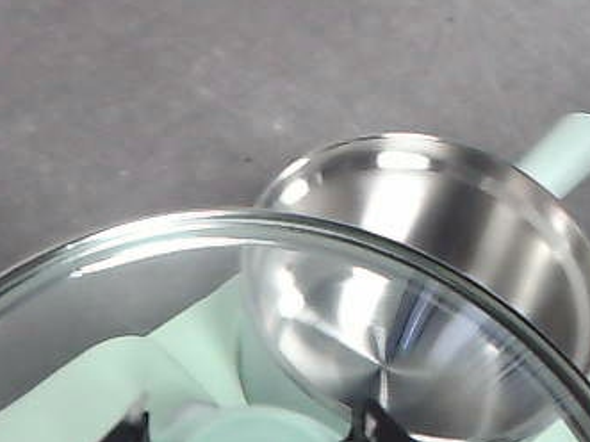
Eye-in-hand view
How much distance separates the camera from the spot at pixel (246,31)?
63.9 cm.
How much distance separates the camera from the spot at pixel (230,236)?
18.0 cm.
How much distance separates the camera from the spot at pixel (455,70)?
63.6 cm.
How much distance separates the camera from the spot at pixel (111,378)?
36.9 cm.
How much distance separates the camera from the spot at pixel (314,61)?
62.8 cm.
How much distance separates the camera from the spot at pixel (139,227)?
17.5 cm.
